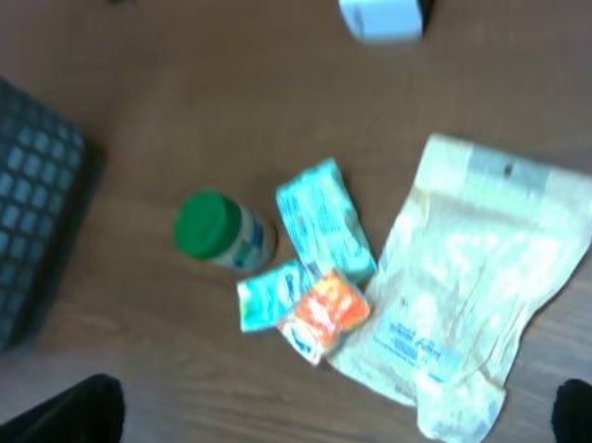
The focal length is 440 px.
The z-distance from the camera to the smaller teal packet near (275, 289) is 42.1 centimeters.
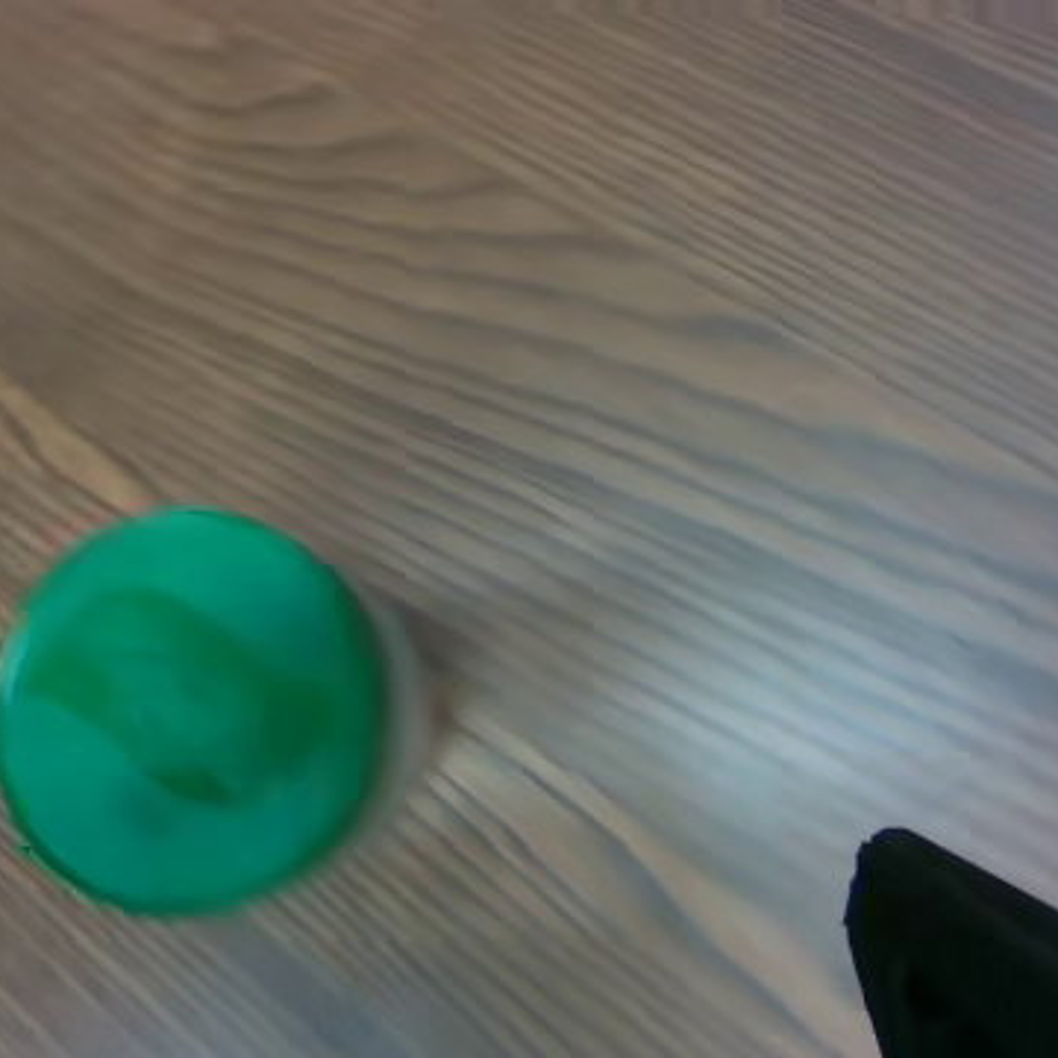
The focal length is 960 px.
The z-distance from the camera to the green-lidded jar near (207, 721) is 15.1 centimeters.
